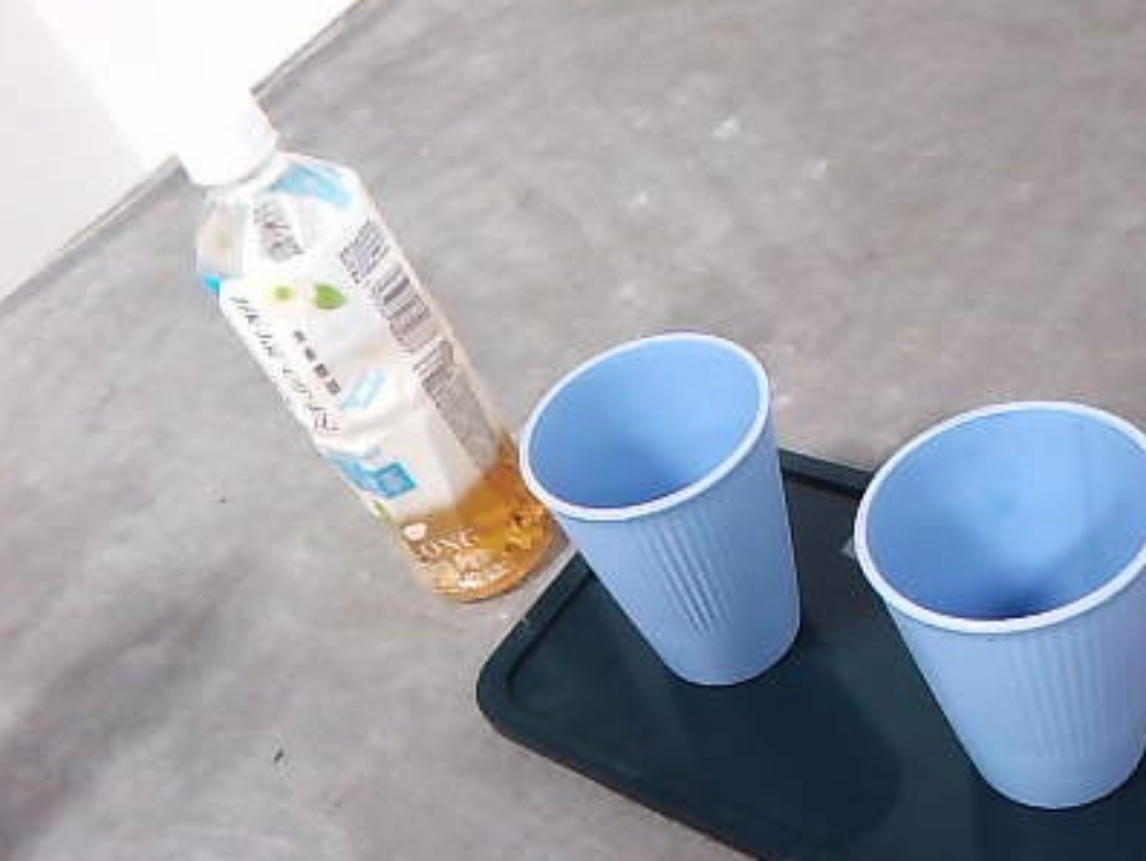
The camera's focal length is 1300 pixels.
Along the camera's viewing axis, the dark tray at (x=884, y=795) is 422 mm out.
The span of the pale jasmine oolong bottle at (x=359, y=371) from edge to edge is 63 mm.
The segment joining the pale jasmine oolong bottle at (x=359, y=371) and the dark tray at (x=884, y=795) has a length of 230 mm.
